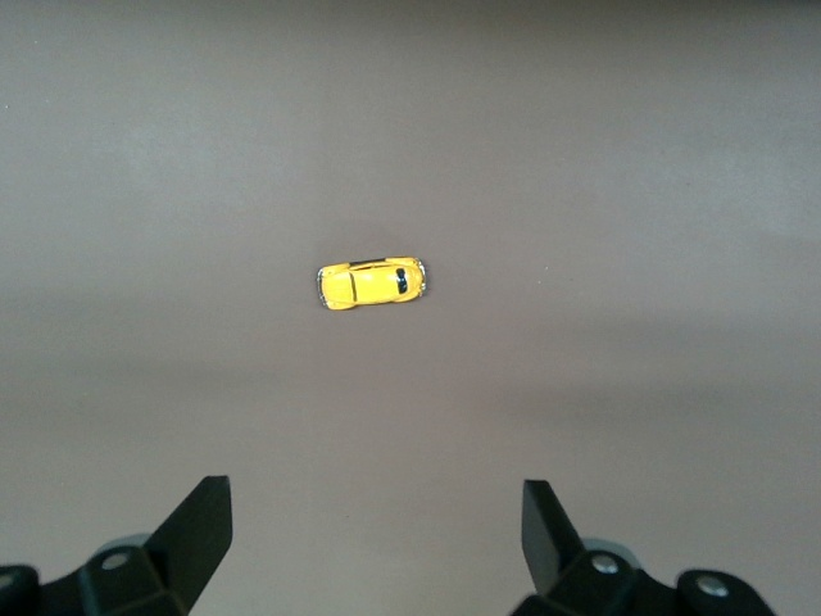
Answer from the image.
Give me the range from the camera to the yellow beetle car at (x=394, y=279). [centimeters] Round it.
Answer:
It's 50 cm away.
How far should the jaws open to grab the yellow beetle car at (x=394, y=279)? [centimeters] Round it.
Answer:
Best guess: 4 cm.
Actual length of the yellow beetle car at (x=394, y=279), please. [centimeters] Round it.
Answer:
It's 11 cm long.
